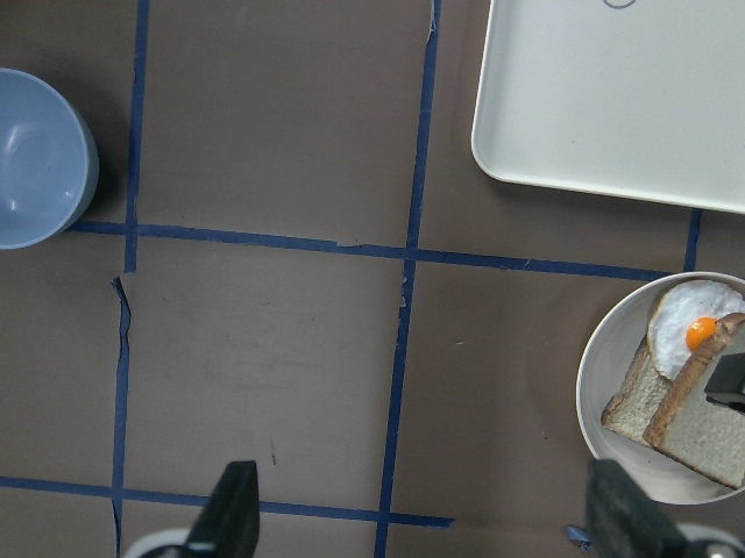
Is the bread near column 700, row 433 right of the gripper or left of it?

right

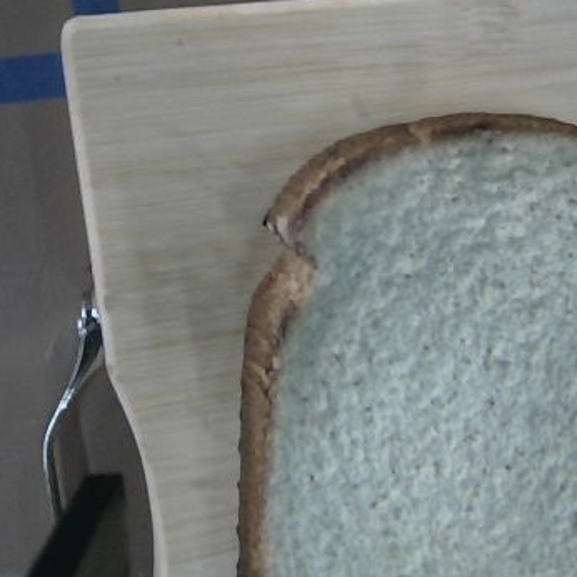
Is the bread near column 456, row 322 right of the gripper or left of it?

right

